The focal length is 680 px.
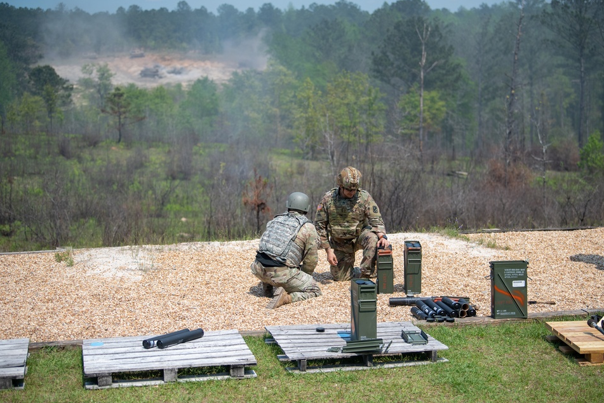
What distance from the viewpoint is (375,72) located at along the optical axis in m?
51.3

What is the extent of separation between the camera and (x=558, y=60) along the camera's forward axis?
58.9 m

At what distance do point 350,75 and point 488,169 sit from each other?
23.2 meters

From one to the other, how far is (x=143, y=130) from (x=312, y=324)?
34.6 meters

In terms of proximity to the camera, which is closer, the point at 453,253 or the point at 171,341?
the point at 171,341

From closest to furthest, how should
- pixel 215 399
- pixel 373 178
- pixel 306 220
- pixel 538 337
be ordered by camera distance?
pixel 215 399 < pixel 538 337 < pixel 306 220 < pixel 373 178

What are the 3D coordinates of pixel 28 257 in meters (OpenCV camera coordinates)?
(-4.66, 0.95, 11.60)

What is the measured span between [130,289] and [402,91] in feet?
146

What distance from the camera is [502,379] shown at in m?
6.60

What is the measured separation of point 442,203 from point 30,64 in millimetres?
35867

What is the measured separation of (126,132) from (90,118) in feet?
21.8

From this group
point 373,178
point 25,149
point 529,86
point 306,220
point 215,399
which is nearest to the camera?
point 215,399

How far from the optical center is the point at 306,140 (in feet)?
121

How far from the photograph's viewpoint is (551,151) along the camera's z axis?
3636 centimetres

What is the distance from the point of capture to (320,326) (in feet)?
24.9

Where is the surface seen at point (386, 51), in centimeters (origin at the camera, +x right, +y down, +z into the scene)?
(601, -1065, 4843)

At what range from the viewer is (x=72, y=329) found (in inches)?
313

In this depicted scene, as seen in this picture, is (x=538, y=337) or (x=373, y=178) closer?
(x=538, y=337)

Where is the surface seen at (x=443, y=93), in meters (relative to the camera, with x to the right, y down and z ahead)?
(10.75, -8.22, 51.64)

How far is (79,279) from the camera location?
10.1m

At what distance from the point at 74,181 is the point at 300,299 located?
62.2 feet

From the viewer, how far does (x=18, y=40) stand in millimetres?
43577
